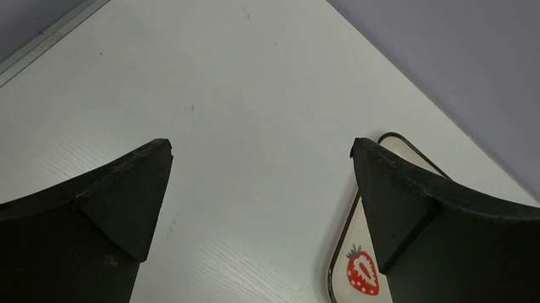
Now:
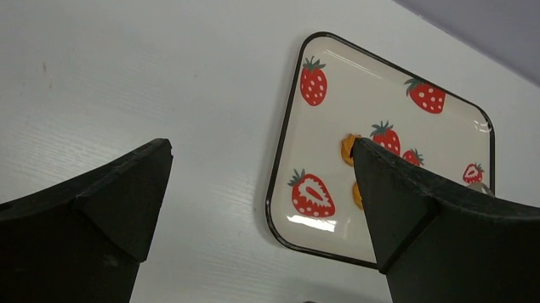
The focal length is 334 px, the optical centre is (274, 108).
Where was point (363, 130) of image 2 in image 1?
hidden
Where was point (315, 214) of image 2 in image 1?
[363, 290]
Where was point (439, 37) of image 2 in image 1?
[483, 160]
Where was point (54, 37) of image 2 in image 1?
[205, 87]
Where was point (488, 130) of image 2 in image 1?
hidden
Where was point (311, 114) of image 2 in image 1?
hidden
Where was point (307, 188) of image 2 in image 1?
[360, 264]
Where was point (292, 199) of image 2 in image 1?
[347, 270]
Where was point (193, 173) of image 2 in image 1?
[277, 224]
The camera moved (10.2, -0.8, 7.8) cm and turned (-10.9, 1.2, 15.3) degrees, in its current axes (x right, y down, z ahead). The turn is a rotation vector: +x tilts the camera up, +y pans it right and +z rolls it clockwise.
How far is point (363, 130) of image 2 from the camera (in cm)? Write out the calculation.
In image 1: hidden, so can't triangulate
Depth by eye ≈ 42.8 cm
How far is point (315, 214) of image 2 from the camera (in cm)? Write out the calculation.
In image 1: (363, 290)
Lens distortion: small
Corrected for the turn = (363, 290) rotated by (10.9, -1.2, -15.3) degrees = (383, 189)
Disparity in x = 383 - 315 = 68 px
Pixels from centre = 383 - 274 = 109 px
Depth = (focal length × move right - pixels from centre × move ahead) / disparity = (334 × 10.2 - 109 × 7.8) / 68 = (3406.8 - 850.2) / 68 = 2556.6 / 68 = 37.6 cm
